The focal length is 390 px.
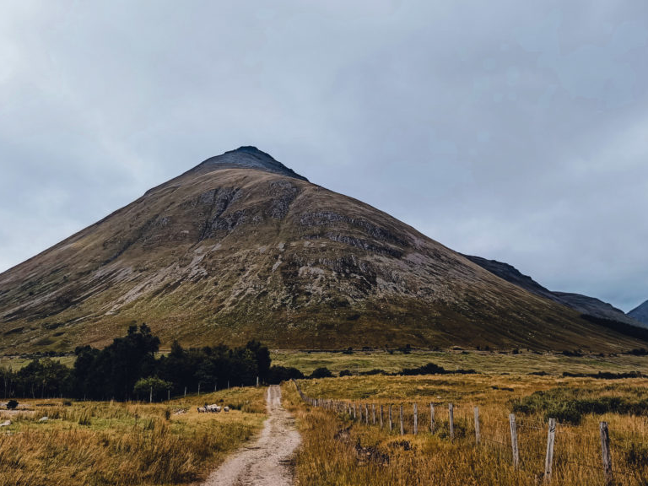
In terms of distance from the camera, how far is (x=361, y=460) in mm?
13099

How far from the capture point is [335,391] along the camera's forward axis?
56.3m

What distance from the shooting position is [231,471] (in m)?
14.2

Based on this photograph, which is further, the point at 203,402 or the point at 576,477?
the point at 203,402

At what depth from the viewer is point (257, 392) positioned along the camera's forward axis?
64854 millimetres

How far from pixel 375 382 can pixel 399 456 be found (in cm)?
5416

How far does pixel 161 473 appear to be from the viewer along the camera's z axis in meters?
12.2

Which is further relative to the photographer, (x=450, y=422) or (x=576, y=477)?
(x=450, y=422)

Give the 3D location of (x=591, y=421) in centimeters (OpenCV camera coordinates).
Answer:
(1173, 795, 1734)

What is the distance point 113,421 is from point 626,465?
1876 cm

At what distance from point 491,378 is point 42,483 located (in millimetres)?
68877

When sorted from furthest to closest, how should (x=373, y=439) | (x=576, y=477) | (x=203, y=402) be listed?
(x=203, y=402) > (x=373, y=439) > (x=576, y=477)

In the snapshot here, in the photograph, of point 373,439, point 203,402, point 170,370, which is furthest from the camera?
point 170,370

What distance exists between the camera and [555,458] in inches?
420

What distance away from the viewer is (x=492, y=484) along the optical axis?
360 inches

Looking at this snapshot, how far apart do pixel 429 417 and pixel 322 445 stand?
852cm

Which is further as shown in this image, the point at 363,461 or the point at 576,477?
the point at 363,461

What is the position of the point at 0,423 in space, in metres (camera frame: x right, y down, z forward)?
(-13.51, 7.61, 16.16)

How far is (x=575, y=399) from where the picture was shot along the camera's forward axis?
2399cm

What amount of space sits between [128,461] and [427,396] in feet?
136

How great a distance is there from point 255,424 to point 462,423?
49.1ft

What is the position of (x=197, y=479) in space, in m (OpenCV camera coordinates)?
(-4.23, 7.93, 12.93)

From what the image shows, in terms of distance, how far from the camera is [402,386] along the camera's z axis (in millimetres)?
55643
